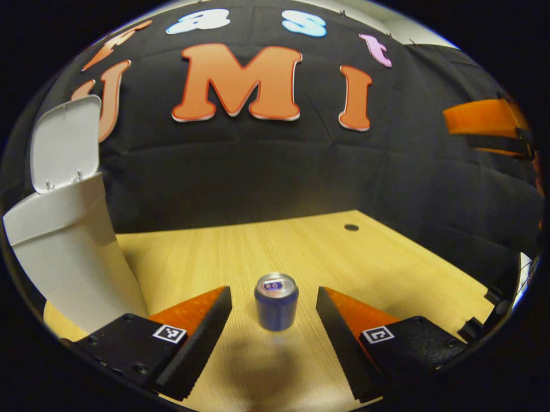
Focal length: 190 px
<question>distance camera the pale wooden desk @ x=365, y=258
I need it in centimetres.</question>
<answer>Around 46.0 cm.</answer>
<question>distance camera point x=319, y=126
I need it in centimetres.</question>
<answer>Around 53.4 cm.</answer>
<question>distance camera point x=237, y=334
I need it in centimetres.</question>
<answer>Around 24.4 cm.</answer>
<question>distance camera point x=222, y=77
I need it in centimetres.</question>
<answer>Around 38.4 cm.</answer>
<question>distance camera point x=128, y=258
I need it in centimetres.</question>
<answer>Around 42.1 cm.</answer>
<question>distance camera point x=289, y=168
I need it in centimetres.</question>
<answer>Around 58.6 cm.</answer>
